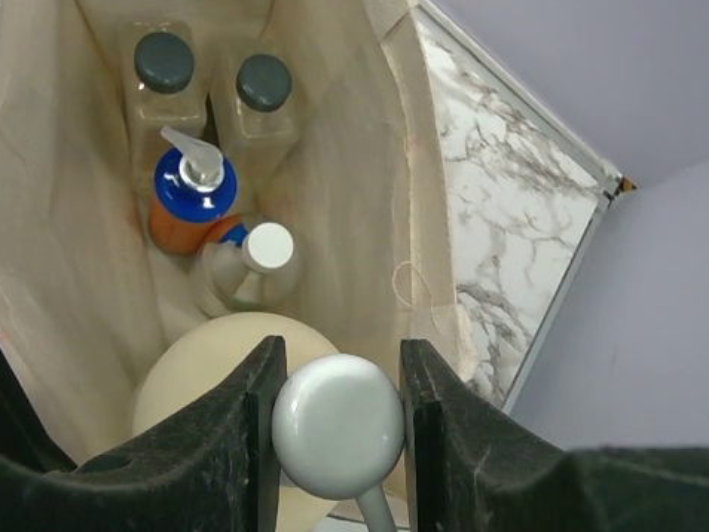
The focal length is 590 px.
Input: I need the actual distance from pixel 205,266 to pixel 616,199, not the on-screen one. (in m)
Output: They're about 0.567 m apart.
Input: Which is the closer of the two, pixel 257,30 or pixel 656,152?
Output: Pixel 257,30 is nearer the lens.
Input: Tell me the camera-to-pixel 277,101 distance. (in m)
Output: It's about 0.386 m away.
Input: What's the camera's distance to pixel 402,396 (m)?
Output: Roughly 0.130 m from the viewpoint.
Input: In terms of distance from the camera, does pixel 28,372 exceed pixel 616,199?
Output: no
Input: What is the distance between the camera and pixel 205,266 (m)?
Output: 0.425 m or so.
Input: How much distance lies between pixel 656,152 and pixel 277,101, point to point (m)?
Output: About 0.511 m.
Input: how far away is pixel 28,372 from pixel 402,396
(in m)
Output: Somewhere around 0.191 m.
